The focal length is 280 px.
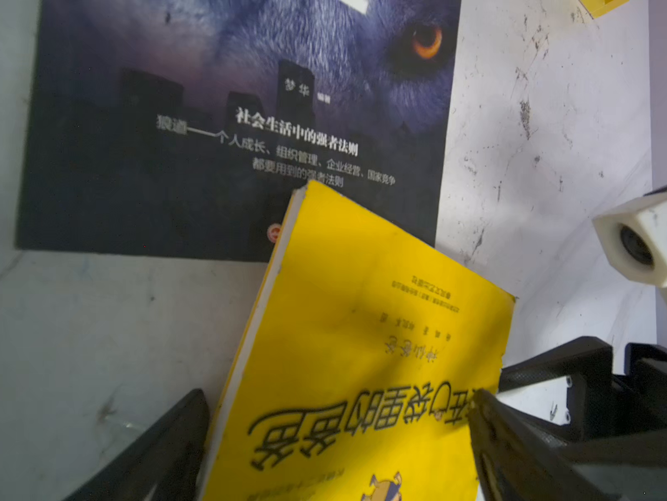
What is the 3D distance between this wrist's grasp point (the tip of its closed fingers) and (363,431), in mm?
20

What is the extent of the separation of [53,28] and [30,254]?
5.6 cm

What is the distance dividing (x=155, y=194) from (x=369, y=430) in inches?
4.17

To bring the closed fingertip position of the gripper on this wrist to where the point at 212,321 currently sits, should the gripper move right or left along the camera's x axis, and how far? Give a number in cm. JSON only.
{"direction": "left", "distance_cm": 4.5}

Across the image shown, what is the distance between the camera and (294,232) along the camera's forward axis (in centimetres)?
8.4

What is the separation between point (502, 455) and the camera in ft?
0.255

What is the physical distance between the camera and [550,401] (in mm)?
226

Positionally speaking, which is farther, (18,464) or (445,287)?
(445,287)

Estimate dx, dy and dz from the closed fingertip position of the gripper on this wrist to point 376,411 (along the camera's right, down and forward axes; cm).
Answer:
(1.4, 0.8, 1.5)

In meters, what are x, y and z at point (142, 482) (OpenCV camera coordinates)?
(-0.041, 0.046, 0.062)

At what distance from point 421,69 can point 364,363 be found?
0.408 ft

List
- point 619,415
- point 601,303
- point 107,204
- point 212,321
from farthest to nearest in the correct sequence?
point 601,303 → point 619,415 → point 212,321 → point 107,204

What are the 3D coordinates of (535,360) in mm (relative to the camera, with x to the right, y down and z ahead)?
(117, 59, 159)

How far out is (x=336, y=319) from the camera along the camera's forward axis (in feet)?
0.310

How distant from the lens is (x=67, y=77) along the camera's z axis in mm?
74

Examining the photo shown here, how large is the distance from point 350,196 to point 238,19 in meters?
0.067

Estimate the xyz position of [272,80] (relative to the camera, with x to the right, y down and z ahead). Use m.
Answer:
(-0.021, -0.056, 0.099)

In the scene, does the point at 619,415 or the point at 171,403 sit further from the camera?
the point at 619,415

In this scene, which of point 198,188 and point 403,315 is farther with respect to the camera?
point 403,315

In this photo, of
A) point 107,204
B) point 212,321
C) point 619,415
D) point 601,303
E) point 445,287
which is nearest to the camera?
point 107,204

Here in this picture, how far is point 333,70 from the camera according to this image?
0.110 meters

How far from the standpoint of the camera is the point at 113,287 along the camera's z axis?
0.293 feet

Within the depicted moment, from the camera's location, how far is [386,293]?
0.349 feet

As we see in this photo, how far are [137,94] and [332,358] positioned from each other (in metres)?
0.094

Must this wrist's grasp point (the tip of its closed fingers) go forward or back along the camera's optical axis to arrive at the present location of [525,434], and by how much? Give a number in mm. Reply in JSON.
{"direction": "back", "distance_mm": 23}

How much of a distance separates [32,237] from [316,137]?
8.5cm

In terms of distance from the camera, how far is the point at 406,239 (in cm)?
10.9
